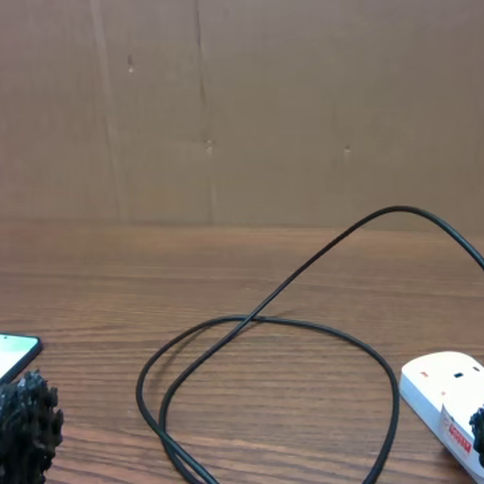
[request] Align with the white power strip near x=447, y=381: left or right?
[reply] right
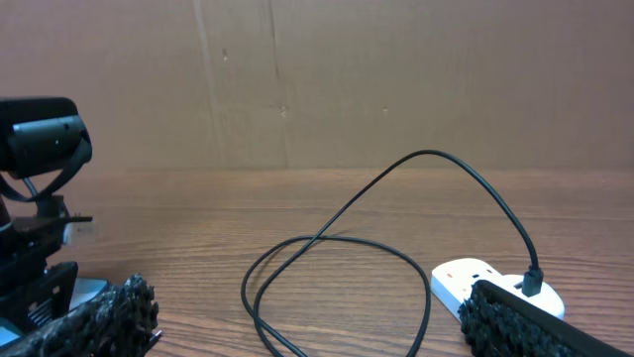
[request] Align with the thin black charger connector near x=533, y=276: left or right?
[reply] right
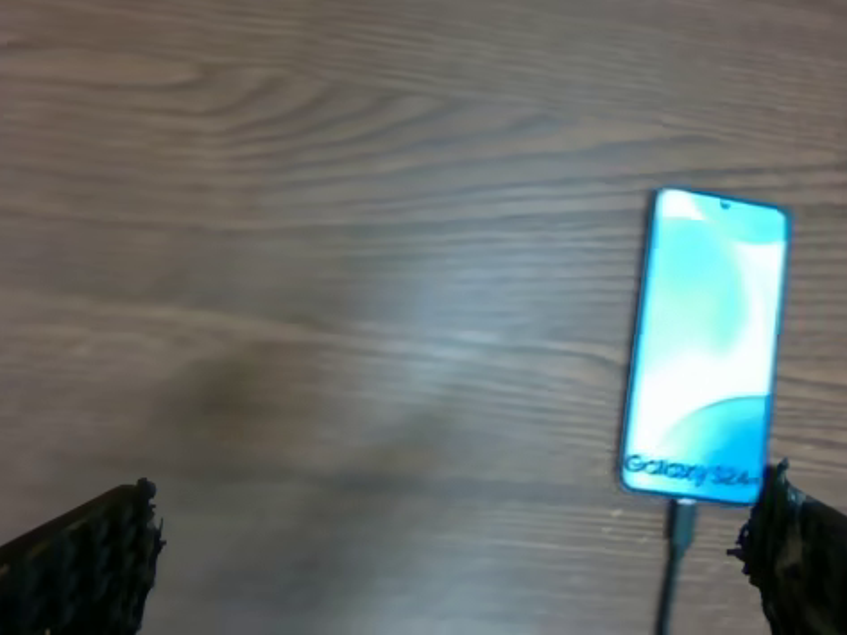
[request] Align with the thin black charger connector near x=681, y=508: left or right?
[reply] right
